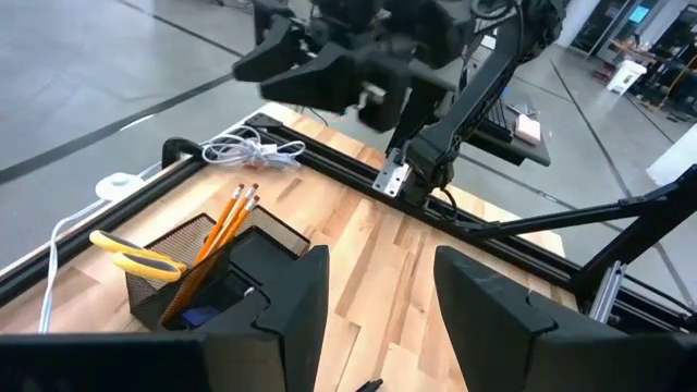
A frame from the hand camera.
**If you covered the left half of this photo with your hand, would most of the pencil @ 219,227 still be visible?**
no

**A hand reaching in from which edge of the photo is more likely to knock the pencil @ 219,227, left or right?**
left

